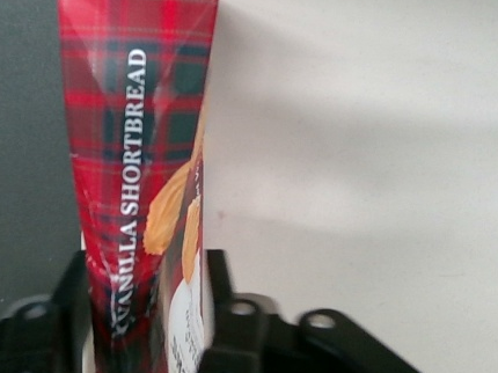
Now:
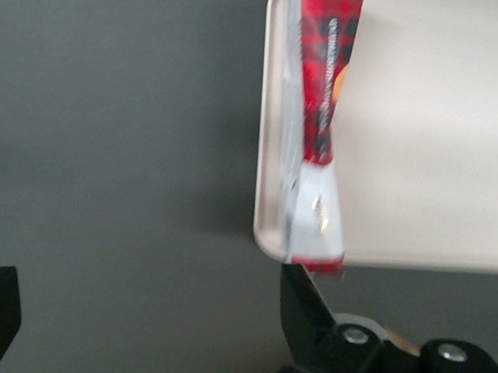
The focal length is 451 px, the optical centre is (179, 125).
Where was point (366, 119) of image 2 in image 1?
[275, 217]
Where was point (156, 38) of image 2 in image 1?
out of view
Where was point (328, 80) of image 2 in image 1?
[127, 207]
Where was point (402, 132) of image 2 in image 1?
[337, 237]
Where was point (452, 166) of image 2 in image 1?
[420, 292]
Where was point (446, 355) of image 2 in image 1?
on the gripper
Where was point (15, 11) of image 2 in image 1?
out of view
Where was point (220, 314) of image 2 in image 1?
out of view
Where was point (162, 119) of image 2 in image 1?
out of view
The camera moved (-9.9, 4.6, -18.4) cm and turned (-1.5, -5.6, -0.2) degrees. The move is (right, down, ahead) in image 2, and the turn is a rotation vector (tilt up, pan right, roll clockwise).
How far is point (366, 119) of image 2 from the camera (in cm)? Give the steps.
In image 1: (275, 217)
Lens distortion: small
Without the rotation = (275, 217) rotated by (1.5, 5.6, 0.2) degrees = (321, 207)
Parallax in y = 207 - 119 = 88 px
Pixels from centre = 207 - 125 = 82 px
Depth = (focal length × move down - pixels from centre × move ahead) / parallax = (451 × 4.6 - 82 × (-18.4)) / 88 = (2074.6 - (-1508.8)) / 88 = 3583.4 / 88 = 40.7 cm
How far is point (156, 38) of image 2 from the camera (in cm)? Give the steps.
In image 1: out of view, so can't triangulate
Depth ≈ 41.0 cm
